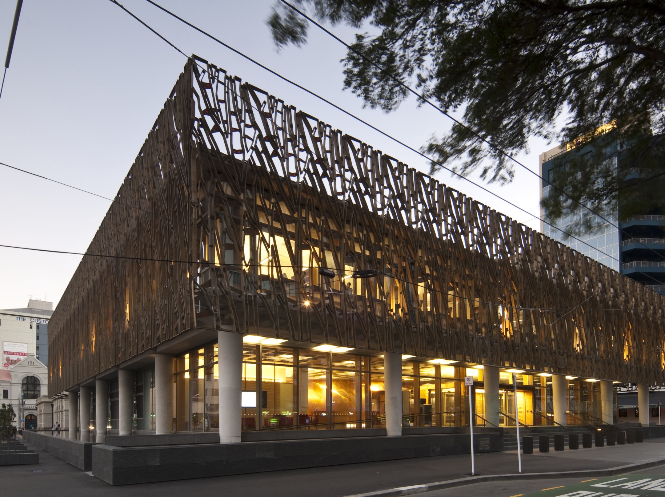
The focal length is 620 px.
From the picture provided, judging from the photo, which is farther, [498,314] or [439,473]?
[498,314]

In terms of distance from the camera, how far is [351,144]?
28.2 meters

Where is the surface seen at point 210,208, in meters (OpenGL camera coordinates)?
(-4.22, 1.37, -21.58)

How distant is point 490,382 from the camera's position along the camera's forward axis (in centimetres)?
3564

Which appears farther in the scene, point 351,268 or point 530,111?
point 351,268

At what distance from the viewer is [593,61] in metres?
8.12

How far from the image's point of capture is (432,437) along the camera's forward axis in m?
25.0

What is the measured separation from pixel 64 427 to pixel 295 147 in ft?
195

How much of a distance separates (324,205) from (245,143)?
169 inches

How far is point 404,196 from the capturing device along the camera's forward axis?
30.4m

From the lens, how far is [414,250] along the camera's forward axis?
29.9 meters

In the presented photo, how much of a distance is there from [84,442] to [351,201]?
49.2 feet

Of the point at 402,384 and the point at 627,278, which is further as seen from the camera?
the point at 627,278

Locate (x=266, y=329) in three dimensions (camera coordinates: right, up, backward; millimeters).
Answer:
(-2385, -2893, -22327)

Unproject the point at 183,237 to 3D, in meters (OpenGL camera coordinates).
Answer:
(-5.55, 0.41, -23.27)

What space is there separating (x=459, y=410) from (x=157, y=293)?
61.0 ft

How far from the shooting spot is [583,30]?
797cm

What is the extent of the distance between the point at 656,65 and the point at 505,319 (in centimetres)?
2894

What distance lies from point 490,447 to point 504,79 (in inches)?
841

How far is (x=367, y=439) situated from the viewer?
22.7 metres

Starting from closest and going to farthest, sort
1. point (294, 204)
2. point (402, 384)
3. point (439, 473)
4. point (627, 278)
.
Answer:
point (439, 473)
point (294, 204)
point (402, 384)
point (627, 278)

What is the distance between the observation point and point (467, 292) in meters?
33.1

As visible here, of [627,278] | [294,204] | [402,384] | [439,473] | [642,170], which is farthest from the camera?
[627,278]
